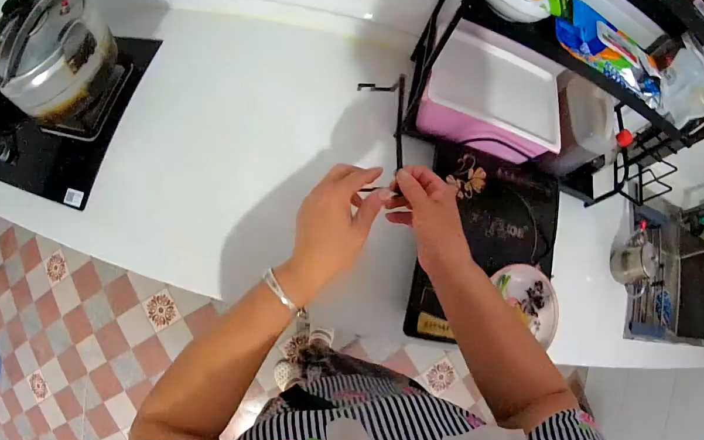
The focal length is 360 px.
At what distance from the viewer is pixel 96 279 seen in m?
1.28

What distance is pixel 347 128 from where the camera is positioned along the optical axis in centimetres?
67.6

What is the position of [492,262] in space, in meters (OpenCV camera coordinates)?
(0.244, 0.073, 0.593)

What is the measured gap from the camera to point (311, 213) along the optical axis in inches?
14.26

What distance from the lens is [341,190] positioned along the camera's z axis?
366 millimetres

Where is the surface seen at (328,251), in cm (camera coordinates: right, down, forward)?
(-2.3, 3.1, 35.0)

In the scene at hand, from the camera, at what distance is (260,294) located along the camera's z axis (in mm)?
331

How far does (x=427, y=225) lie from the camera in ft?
1.22

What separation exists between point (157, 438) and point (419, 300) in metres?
0.43

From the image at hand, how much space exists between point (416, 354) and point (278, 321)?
3.985ft

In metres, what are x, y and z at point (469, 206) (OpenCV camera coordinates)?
(0.207, -0.025, 0.611)

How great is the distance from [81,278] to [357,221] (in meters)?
1.54

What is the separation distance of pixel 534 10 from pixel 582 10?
0.16 meters

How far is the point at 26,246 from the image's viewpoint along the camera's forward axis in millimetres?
1236

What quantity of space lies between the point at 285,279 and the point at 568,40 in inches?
21.25

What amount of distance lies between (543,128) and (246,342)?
61.9 cm

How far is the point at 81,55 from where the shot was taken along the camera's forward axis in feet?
1.41

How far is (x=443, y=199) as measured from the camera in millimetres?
388
